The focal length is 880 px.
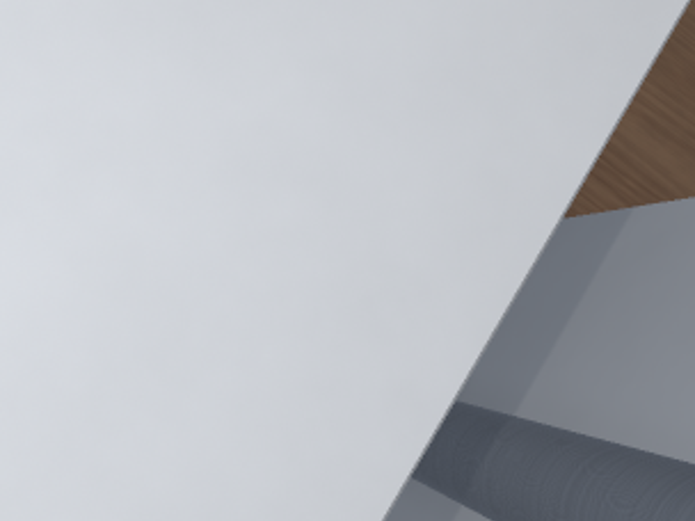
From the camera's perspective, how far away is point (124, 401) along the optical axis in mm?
277

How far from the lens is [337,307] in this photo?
30.0 cm

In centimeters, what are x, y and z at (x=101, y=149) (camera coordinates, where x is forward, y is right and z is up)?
(27.8, -7.9, 3.6)

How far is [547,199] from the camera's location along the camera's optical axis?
1.066 feet

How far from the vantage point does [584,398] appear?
727 millimetres

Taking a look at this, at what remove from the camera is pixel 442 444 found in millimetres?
785

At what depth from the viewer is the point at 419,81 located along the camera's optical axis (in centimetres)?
31.2

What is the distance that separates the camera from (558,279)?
88.7 cm

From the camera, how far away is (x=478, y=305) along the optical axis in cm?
31.5

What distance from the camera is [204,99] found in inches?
11.38
